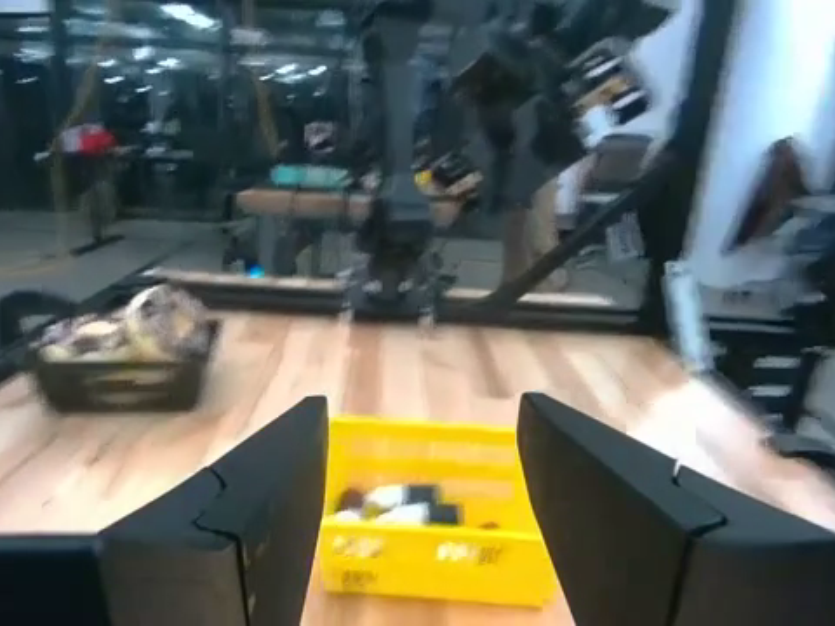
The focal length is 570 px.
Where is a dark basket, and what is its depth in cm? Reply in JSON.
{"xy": [84, 388], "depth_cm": 48.2}
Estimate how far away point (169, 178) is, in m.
4.517
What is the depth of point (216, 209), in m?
4.621
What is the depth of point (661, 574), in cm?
6.3
